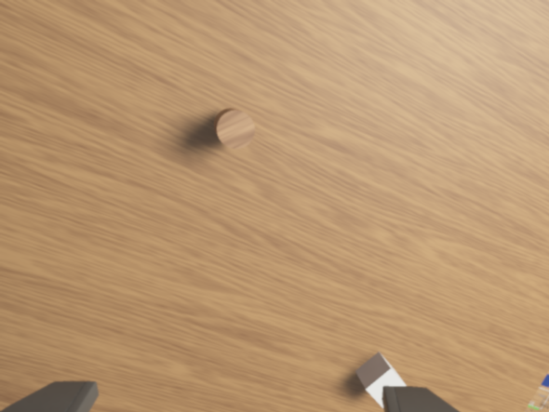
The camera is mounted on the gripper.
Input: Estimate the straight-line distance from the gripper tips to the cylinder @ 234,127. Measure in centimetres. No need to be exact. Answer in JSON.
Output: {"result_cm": 19}
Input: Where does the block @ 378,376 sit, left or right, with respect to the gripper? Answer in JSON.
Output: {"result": "right"}
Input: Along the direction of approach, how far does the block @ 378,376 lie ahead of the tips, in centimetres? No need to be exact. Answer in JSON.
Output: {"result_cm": 20}
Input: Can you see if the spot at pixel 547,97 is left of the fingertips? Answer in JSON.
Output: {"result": false}
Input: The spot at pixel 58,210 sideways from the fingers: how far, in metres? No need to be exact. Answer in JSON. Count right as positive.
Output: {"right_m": -0.14}
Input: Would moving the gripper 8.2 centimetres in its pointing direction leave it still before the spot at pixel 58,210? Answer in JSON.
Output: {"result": true}
